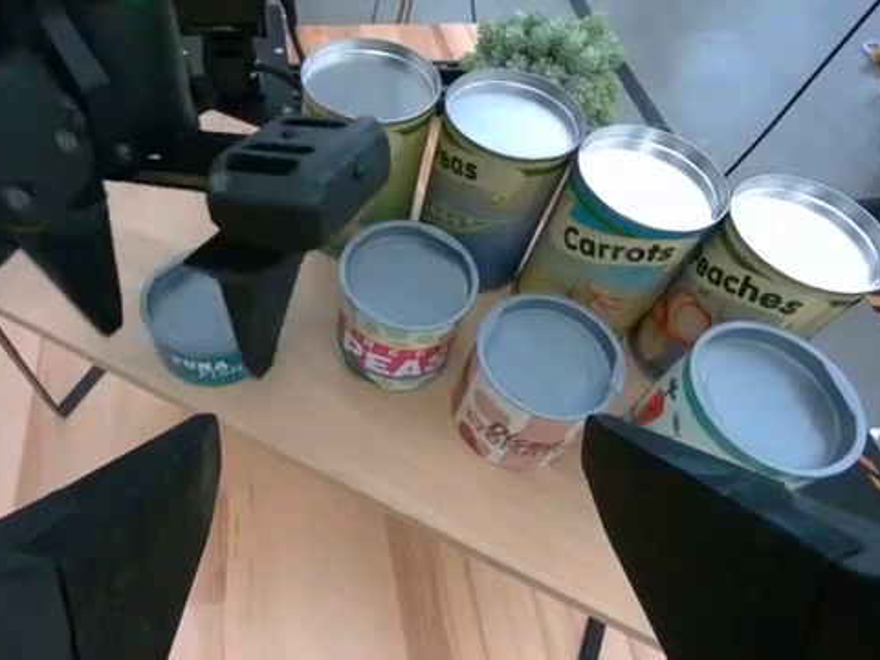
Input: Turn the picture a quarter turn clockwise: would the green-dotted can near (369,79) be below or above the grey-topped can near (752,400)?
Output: above
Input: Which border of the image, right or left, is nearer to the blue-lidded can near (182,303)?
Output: left
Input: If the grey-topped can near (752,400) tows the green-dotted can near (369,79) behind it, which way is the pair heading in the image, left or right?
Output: right
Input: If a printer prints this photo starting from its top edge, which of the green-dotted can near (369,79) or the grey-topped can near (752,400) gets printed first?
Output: the green-dotted can
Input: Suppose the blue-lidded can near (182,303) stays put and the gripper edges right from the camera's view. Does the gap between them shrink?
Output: no
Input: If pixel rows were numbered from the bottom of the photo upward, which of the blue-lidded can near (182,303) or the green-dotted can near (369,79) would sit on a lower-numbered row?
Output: the blue-lidded can
